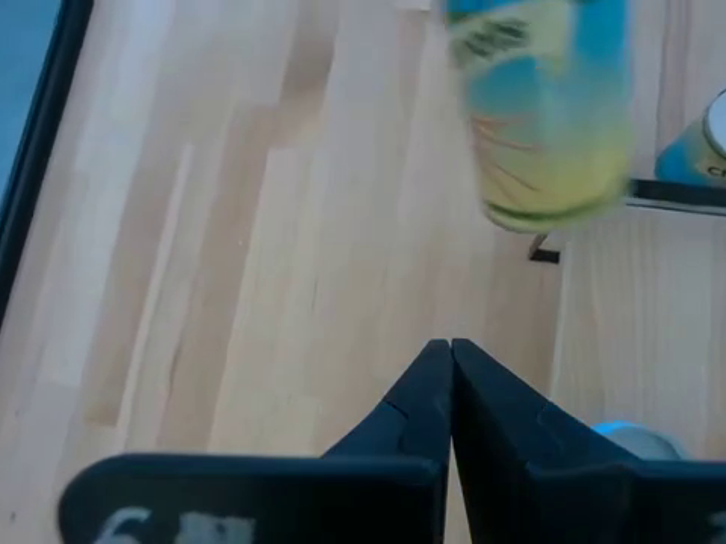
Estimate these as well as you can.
i need the depth for point (x=59, y=253)
1) 0.919 meters
2) 0.171 meters
3) 0.525 meters
4) 0.300 meters
Answer: 3
Which is nearer to the camera, would you say: point (x=27, y=271) or point (x=527, y=95)?
1) point (x=27, y=271)
2) point (x=527, y=95)
Answer: 2
What distance separates point (x=443, y=254) from the camera?
1) 0.212 meters
2) 0.460 meters
Answer: 2
Camera distance of point (x=390, y=231)?
1) 0.045 meters
2) 0.217 meters
3) 0.473 meters
4) 0.099 meters
Answer: 3
Let me check the distance from point (x=527, y=95) to point (x=27, y=271).
1) 0.540 meters
2) 0.317 meters
Answer: 1
Compute the depth of point (x=276, y=272) in camera coordinates.
1) 0.484 meters
2) 0.987 meters
Answer: 1
Give the depth of point (x=654, y=30) relative to the camera.
1) 0.820 meters
2) 0.471 meters
Answer: 2
